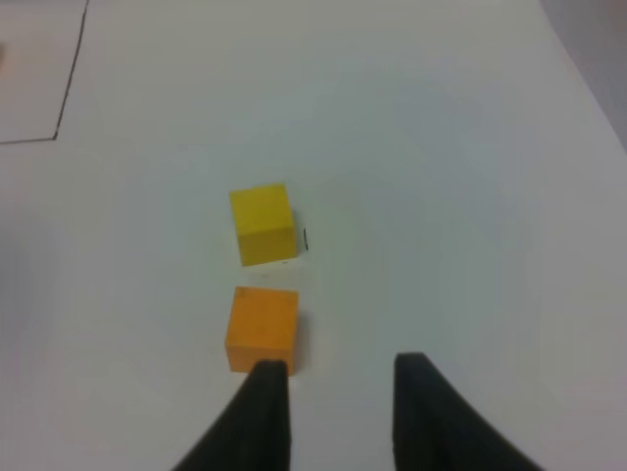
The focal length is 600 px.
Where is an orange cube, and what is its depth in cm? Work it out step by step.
Position in the image: (262, 329)
Endpoints: (227, 328), (297, 333)
Apparent span = √((297 − 227)² + (333 − 328)²) = 70 px
True span ≈ 4.3 cm
Depth = focal length × true span ÷ apparent span = 600 × 4.3 ÷ 70 = 36.9 cm
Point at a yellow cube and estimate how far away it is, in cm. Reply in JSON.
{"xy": [262, 224], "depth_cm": 40.8}
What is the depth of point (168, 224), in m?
0.455
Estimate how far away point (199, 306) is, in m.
0.411
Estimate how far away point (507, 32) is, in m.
0.625
